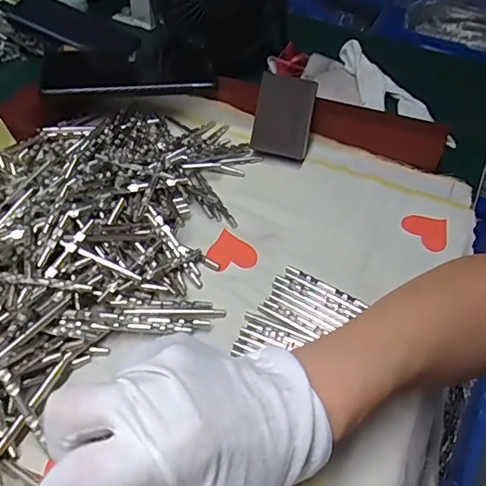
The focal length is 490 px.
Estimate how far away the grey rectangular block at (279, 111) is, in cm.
45.6
